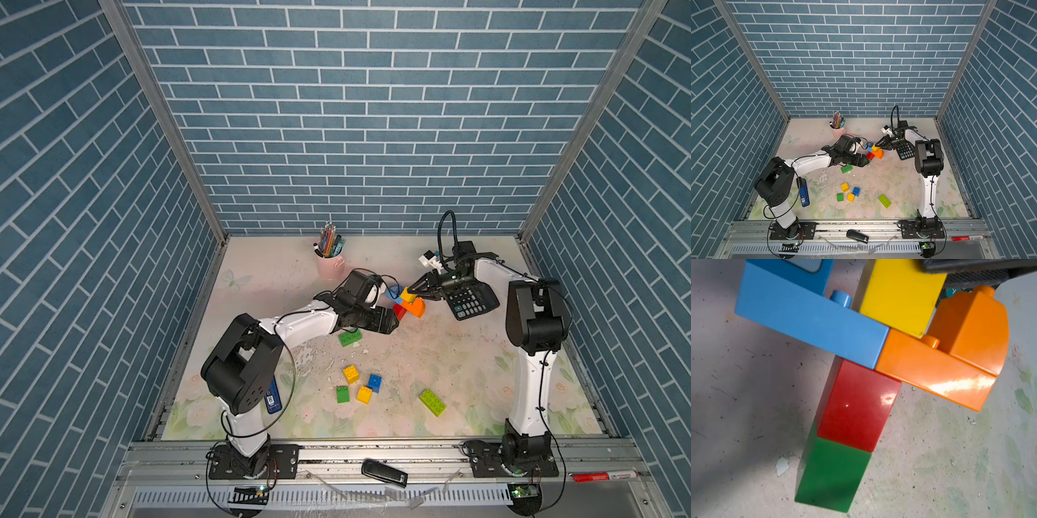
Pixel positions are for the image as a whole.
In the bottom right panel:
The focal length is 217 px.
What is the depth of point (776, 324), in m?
0.087
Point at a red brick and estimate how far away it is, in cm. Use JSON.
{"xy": [857, 405], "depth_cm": 10.3}
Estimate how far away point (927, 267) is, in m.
0.081
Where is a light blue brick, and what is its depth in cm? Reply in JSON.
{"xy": [813, 322], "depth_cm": 8.8}
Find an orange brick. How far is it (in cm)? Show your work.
Location: (974, 325)
Opposite edges: (960, 360), (991, 288)
Apparent size = √((991 - 960)² + (360 - 288)²) = 78 px
Real size ≈ 3.4 cm
Distance from the camera = focal length · real size / apparent size = 217 · 3.4 / 78 = 9.5 cm
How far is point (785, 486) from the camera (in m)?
0.157
